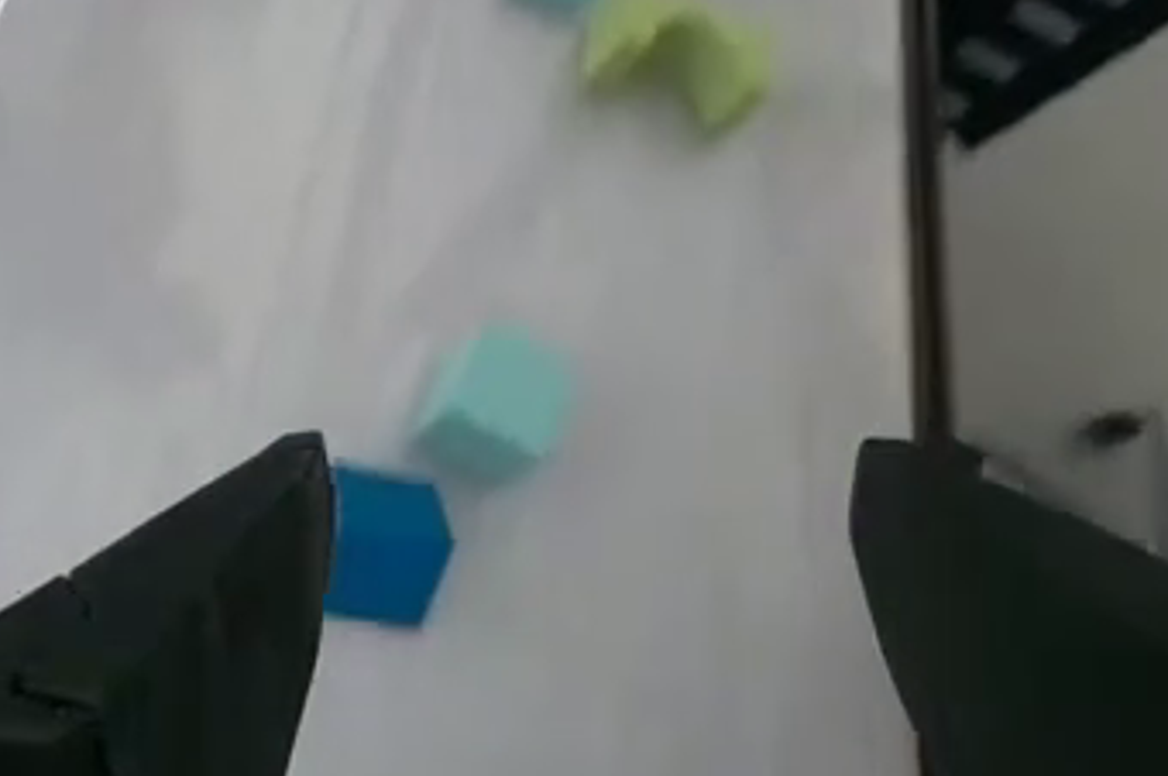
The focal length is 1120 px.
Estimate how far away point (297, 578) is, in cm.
9.2
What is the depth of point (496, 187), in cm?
35.5
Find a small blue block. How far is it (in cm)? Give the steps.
Location: (393, 523)
Edges: (384, 624), (396, 474)
Apparent size = √((396 − 384)² + (624 − 474)²) = 150 px
Physical size ≈ 3.8 cm
Depth = focal length × physical size / apparent size = 1120 × 3.8 / 150 = 28.4 cm
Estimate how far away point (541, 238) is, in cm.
35.4
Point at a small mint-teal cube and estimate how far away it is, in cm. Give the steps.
Location: (499, 396)
Edges: (464, 474), (531, 342)
Apparent size = √((531 − 464)² + (474 − 342)²) = 148 px
Physical size ≈ 4.0 cm
Depth = focal length × physical size / apparent size = 1120 × 4.0 / 148 = 30.3 cm
